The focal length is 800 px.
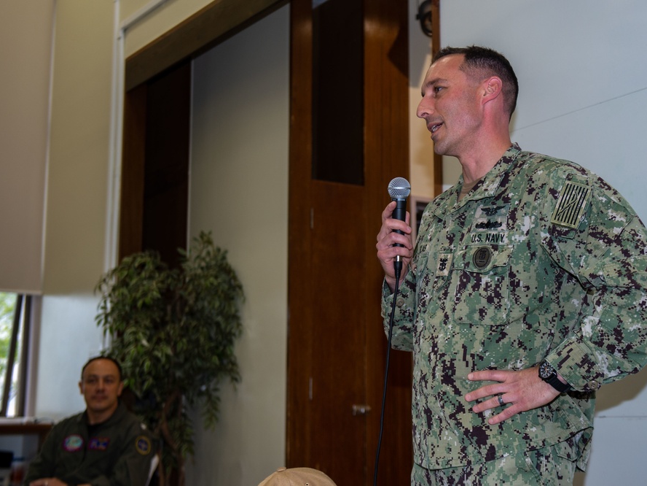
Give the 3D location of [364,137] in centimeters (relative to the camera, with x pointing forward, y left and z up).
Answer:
(523, -27, 69)

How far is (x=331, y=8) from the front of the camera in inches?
207

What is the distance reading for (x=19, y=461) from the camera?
6011 mm

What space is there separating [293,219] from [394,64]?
55.7 inches

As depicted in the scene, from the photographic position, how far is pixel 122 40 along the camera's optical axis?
6022 millimetres

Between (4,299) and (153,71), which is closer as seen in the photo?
(153,71)

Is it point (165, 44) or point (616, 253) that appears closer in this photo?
point (616, 253)

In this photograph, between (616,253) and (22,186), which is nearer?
(616,253)

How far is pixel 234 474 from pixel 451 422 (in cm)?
371

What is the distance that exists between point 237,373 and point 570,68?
11.0 feet

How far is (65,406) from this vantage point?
20.1 ft

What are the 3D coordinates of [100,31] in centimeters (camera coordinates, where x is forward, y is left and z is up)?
(632, 176, 167)

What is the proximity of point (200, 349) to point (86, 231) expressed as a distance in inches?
68.6

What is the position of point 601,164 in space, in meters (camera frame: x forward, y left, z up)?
(2.26, -0.79, 0.22)

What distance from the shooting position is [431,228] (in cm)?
195

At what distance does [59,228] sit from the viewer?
259 inches

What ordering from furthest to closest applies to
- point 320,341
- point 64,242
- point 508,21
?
1. point 64,242
2. point 320,341
3. point 508,21

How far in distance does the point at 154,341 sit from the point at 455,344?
3592mm

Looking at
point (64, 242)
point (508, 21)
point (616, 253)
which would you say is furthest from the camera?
point (64, 242)

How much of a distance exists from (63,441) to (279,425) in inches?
47.8

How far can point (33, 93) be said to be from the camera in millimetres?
6831

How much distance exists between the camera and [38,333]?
22.4 ft

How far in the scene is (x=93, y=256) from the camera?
238 inches
